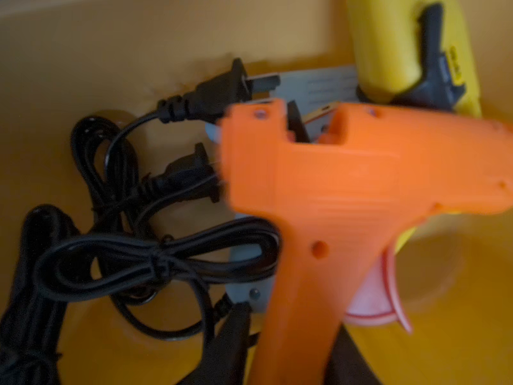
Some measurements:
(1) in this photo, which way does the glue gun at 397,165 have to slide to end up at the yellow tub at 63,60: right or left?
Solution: left
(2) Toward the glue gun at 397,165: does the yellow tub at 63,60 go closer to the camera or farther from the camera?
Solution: closer
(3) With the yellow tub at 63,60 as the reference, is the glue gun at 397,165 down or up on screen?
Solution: down
